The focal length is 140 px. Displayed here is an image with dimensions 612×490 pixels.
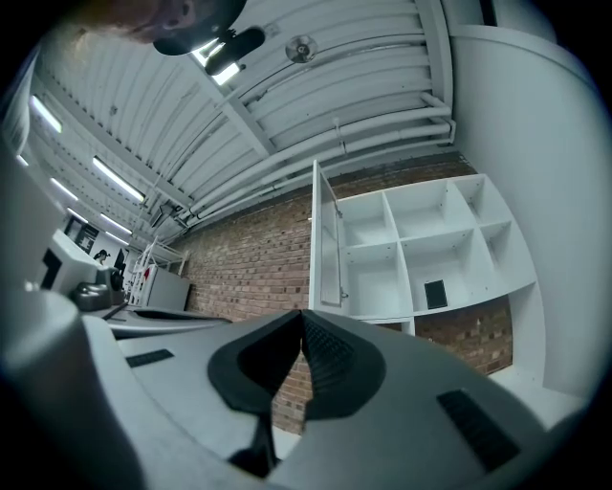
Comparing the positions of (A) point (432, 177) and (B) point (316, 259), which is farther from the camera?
(A) point (432, 177)

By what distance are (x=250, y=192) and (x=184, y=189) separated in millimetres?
1541

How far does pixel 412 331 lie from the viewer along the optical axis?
0.41 m

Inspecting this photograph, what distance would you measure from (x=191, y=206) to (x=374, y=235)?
2.69 m

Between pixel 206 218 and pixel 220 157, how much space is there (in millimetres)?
990

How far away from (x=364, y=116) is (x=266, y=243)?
63.03 inches

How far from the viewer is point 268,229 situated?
4.830ft

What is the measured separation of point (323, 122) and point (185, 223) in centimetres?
277.6

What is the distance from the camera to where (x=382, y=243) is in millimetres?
614

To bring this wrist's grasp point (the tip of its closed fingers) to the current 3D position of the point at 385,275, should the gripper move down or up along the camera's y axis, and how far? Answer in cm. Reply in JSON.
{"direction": "down", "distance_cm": 13.8}

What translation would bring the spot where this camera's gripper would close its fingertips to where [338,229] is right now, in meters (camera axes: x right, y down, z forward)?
(0.178, -0.117, 0.635)

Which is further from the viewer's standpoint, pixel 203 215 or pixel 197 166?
pixel 203 215

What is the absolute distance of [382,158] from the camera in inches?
46.20

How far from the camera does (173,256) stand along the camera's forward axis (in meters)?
2.11

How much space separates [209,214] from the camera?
1949 mm

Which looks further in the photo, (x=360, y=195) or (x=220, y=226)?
(x=220, y=226)

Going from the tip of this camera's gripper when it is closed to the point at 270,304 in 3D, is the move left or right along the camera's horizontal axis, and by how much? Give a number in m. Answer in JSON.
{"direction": "left", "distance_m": 0.276}

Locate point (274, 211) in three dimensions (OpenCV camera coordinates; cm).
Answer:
(-34.8, -33.9, 156.4)

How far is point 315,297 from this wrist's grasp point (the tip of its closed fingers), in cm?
26.7

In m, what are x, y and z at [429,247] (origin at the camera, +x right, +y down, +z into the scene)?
(0.638, 0.031, 0.612)

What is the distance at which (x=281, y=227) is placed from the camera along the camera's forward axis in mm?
1395

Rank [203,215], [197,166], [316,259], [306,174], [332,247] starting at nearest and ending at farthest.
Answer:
[316,259], [332,247], [306,174], [197,166], [203,215]

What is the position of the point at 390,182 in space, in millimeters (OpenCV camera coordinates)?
(713, -500, 1069)

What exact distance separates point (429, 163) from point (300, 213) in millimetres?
1311

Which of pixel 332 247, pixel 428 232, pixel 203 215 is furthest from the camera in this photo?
pixel 203 215

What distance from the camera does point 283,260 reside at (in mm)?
1201

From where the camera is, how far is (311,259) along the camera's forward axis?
1.320 ft
